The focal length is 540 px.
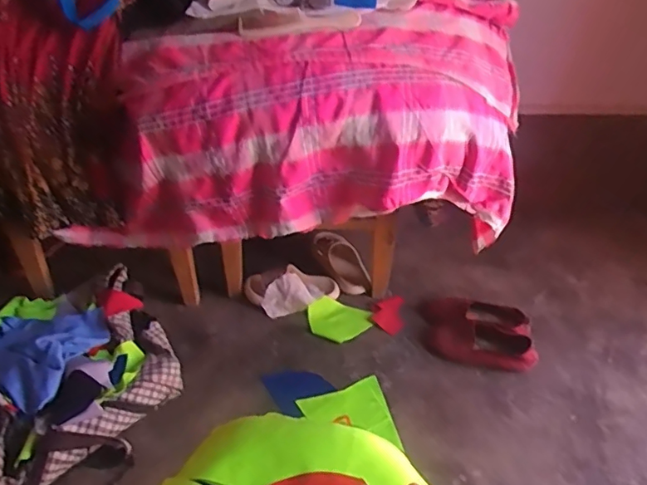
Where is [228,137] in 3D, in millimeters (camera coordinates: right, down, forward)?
(-156, -173, 884)

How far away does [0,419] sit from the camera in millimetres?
956

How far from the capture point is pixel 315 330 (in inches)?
48.86

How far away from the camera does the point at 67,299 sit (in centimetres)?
119.7

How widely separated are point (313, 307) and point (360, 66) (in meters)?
0.594

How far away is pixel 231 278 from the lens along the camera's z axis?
4.110 feet

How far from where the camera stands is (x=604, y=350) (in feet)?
4.203

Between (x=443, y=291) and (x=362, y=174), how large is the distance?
1.987 feet

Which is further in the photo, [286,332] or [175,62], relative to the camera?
[286,332]

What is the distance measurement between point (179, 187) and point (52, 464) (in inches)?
20.82

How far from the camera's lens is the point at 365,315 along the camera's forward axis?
1302mm

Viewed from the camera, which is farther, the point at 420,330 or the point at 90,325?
the point at 420,330

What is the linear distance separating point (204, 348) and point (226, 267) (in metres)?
0.188

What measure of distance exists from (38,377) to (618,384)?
46.90 inches

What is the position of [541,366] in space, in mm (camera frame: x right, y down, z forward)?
(476, 273, 1219)

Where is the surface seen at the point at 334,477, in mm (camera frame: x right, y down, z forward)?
(10, 234, 540)

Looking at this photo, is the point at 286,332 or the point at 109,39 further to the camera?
the point at 286,332

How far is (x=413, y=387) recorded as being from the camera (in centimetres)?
116.9

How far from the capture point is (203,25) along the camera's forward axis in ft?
2.980

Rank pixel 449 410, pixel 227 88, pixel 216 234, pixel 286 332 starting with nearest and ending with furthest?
pixel 227 88, pixel 216 234, pixel 449 410, pixel 286 332

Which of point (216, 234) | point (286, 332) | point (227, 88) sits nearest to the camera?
point (227, 88)

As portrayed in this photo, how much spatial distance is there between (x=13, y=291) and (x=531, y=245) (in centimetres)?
131.5

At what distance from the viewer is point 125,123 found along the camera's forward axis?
96.4 centimetres
